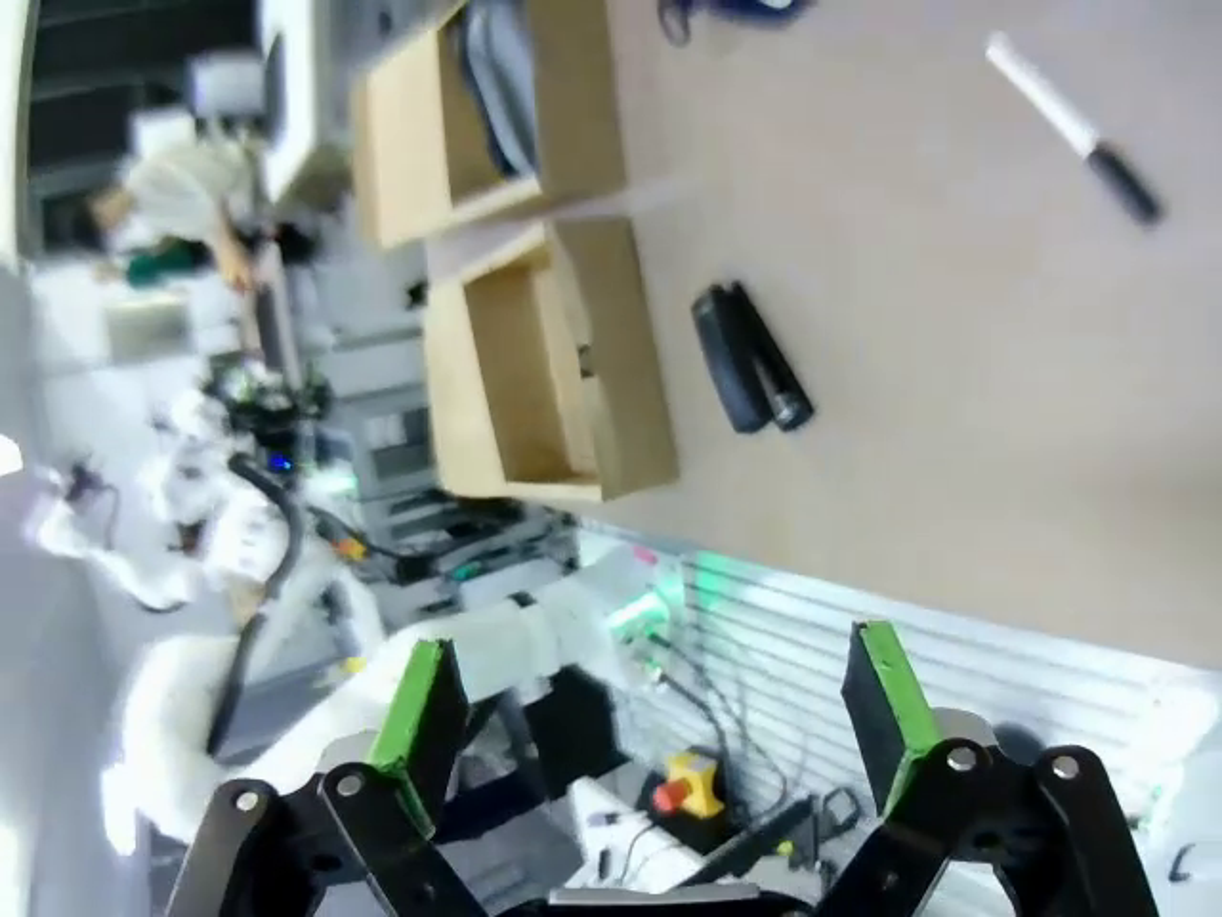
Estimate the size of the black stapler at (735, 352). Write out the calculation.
Actual size ≈ 11.0 cm
Opposite edges: (703, 297), (779, 427)
Apparent size = √((779 - 703)² + (427 - 297)²) = 151 px
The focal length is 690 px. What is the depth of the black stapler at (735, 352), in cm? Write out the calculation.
Depth = focal length · actual size / apparent size = 690 · 11.0 / 151 = 50.3 cm
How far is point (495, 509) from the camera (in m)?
2.673
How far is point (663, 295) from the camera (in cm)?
58.2
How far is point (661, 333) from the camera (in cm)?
59.8
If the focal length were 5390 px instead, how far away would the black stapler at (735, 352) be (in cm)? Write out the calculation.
Depth = focal length · actual size / apparent size = 5390 · 11.0 / 151 = 392.6 cm
